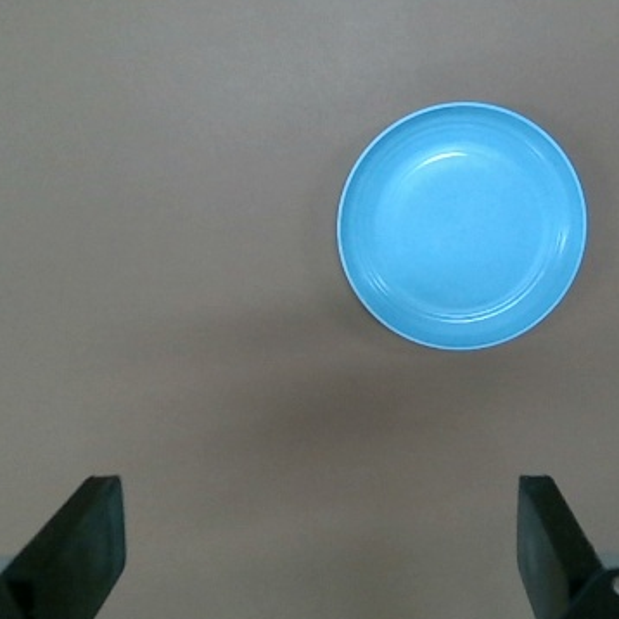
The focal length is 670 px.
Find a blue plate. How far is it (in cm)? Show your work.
Position in the image: (460, 220)
Edges: (338, 225), (585, 225)
Size in the image = 585 − 338 = 247 px
Real size ≈ 19.6 cm
Depth = focal length × real size / size in the image = 670 × 19.6 / 247 = 53.2 cm
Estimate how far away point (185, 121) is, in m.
0.540
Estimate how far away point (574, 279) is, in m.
0.561
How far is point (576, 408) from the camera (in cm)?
57.6
